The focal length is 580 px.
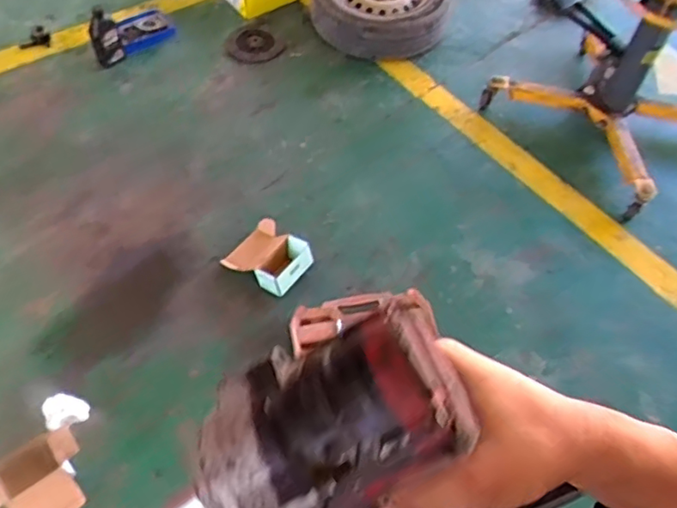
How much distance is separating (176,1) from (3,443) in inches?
68.05

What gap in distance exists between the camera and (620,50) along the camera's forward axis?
1684mm

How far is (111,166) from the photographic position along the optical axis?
1894 mm

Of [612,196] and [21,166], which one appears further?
[612,196]

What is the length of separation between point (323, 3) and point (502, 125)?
78.2 centimetres

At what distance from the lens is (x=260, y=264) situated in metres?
1.678

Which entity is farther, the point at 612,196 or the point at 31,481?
the point at 612,196

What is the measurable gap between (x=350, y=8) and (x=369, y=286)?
108.8 cm

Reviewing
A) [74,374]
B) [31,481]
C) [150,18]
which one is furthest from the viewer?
[150,18]

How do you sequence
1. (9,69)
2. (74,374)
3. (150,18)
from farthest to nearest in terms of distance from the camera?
(150,18)
(9,69)
(74,374)

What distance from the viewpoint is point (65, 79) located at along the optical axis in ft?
6.714

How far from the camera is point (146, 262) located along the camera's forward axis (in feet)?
5.890

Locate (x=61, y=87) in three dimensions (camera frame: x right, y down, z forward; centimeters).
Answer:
(-96.7, -58.3, 203.3)

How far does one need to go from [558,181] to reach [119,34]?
1.622 metres

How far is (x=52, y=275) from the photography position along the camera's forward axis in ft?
5.492

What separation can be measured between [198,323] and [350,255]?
0.501m

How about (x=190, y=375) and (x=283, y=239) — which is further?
(x=283, y=239)

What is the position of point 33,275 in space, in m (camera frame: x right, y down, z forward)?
(-0.868, 0.060, 1.659)

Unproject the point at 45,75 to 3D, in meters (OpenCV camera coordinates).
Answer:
(-1.028, -0.628, 2.040)

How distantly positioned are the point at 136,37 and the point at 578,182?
1744 mm

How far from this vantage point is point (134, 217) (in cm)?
183.2

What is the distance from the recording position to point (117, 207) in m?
1.835

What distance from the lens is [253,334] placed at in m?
1.627
